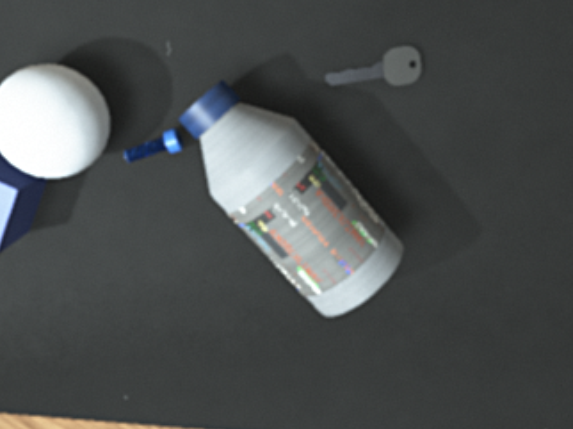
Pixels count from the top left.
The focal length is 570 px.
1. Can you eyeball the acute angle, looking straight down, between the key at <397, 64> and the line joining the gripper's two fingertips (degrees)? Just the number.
9
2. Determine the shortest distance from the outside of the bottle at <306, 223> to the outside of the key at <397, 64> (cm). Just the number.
3.0
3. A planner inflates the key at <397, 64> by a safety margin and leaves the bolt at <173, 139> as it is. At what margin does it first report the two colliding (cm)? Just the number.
8.6
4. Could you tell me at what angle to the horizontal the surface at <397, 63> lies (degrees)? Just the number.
0
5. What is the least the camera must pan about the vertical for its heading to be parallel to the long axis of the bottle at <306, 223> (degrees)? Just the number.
45
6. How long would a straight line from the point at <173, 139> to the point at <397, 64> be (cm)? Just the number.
12.6
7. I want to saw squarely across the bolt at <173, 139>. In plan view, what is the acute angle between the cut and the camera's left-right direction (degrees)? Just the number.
67
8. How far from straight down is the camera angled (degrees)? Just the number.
17
